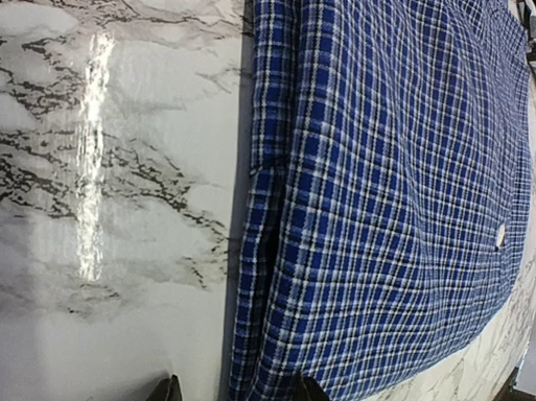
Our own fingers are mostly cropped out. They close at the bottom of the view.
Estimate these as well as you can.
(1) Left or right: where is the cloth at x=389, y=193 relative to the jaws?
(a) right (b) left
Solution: (a) right
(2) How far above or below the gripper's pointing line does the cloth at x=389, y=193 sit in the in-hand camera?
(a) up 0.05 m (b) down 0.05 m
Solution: (a) up 0.05 m
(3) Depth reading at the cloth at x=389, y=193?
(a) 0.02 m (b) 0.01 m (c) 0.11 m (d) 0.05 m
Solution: (c) 0.11 m
